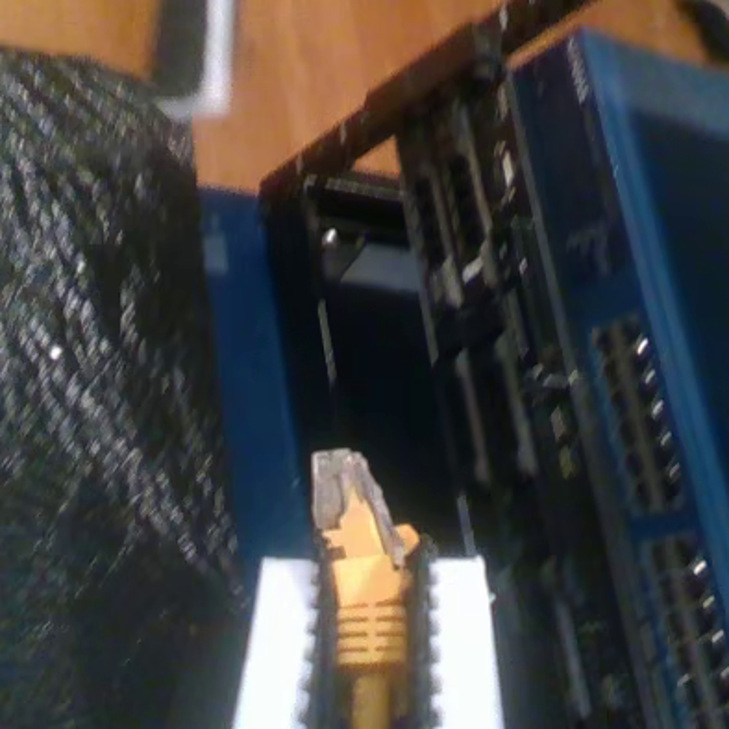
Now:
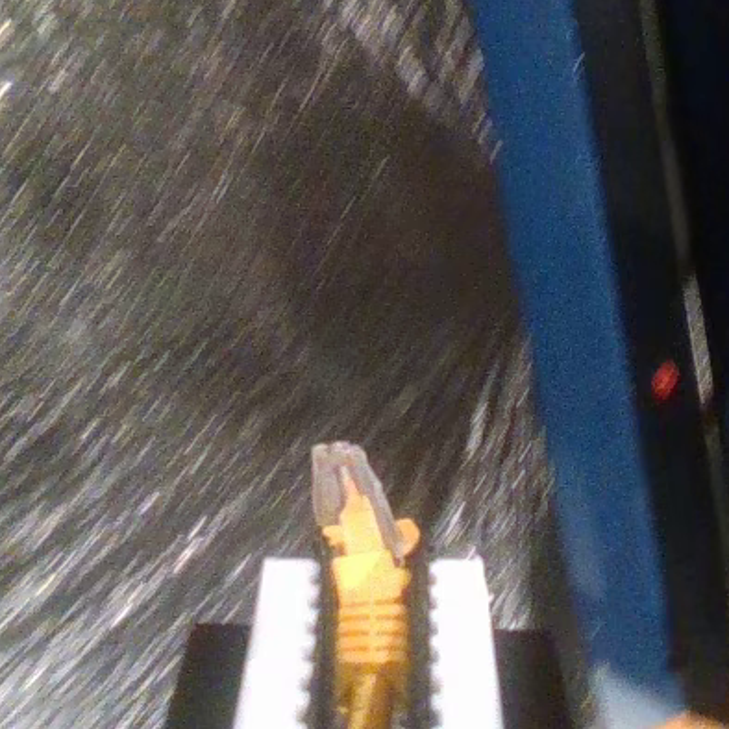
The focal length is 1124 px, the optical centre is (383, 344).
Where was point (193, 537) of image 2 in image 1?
out of view
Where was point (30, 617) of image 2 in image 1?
out of view
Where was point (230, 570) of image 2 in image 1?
out of view
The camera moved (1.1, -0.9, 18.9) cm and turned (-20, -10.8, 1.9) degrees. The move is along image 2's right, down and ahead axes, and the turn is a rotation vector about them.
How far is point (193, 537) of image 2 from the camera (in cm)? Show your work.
Same point in image 1: out of view, so can't triangulate
Depth by eye ≈ 35.4 cm
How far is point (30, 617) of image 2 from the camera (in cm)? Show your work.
Same point in image 1: out of view, so can't triangulate
Depth by eye ≈ 32.9 cm
